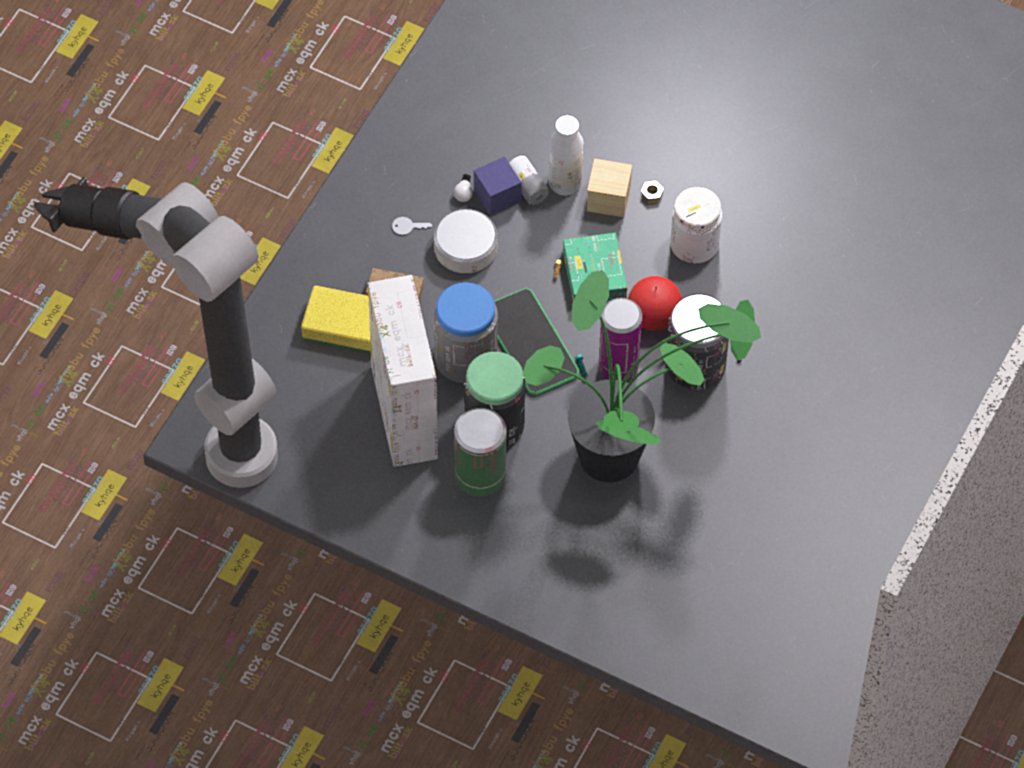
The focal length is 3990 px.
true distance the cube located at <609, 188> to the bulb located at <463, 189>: 0.7 ft
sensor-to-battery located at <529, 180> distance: 17.6 ft
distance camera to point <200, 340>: 20.1 ft
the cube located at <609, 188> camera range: 17.6 ft
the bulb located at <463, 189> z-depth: 17.6 ft
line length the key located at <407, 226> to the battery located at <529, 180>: 0.6 ft
